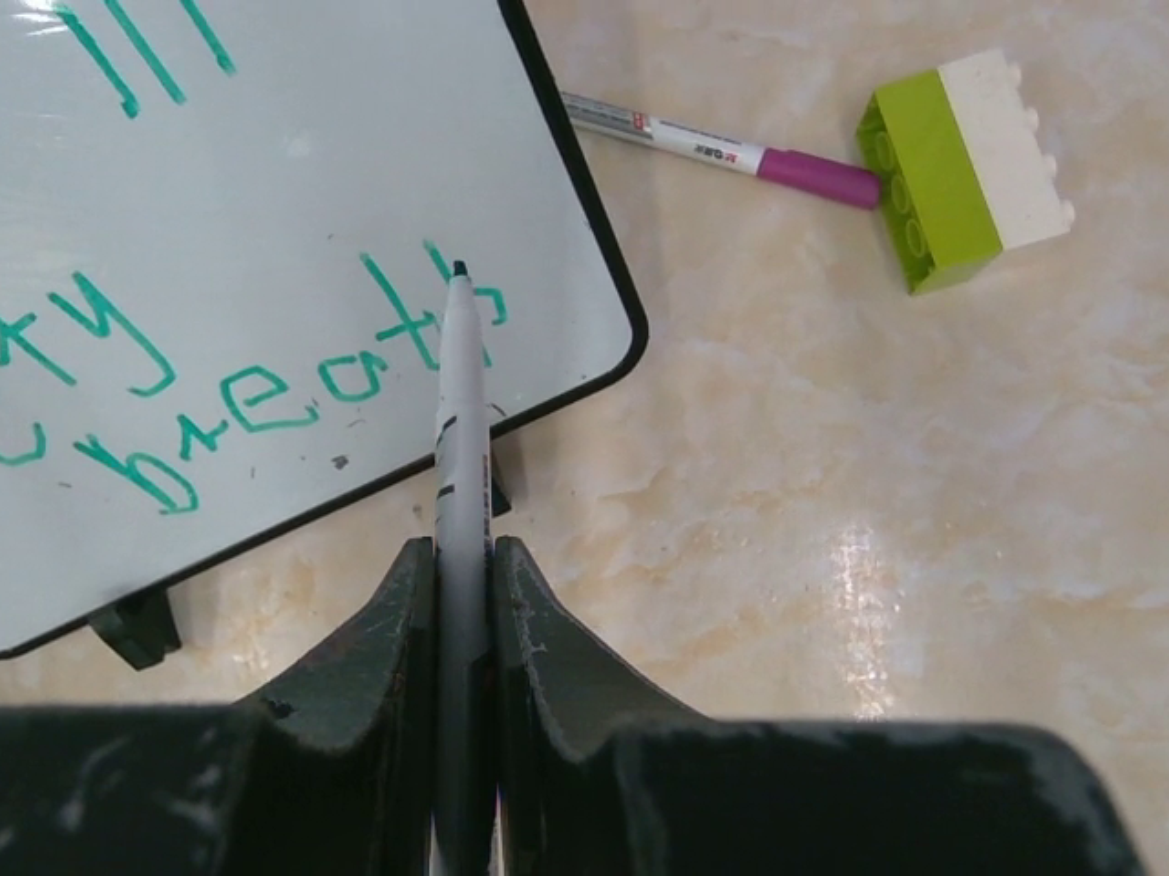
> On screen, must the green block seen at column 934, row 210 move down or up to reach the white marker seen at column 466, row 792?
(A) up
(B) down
B
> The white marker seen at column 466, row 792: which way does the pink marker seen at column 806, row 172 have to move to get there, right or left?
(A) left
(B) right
A
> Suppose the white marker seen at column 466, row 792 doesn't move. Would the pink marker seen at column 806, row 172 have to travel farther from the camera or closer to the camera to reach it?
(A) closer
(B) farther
A
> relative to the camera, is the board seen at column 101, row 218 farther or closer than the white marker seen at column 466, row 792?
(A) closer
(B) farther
B
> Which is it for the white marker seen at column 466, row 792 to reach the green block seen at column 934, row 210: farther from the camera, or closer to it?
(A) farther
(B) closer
A
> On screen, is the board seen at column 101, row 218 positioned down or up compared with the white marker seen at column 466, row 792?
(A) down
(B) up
B
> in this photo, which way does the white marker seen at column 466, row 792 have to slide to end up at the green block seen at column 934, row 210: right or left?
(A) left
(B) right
B
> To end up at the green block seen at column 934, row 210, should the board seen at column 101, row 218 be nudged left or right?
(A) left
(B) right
B
